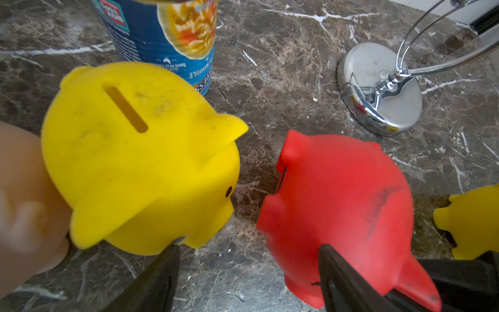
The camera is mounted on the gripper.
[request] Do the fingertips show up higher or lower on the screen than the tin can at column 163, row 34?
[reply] Lower
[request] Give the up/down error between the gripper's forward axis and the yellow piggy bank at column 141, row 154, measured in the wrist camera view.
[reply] 0.05 metres up
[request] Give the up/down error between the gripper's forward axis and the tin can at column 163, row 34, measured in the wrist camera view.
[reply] 0.10 metres up
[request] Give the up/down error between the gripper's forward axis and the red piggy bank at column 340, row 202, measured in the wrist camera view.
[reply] 0.02 metres up
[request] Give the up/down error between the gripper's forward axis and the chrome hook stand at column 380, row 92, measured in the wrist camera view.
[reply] 0.05 metres up
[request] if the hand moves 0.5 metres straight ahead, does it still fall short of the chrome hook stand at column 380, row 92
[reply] No
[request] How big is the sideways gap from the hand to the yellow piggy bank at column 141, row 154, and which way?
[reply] 0.05 metres left
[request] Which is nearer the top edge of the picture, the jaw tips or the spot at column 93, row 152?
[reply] The spot at column 93, row 152
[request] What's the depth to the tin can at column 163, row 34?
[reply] 0.11 metres
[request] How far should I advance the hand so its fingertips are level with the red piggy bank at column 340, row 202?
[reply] 0.02 metres
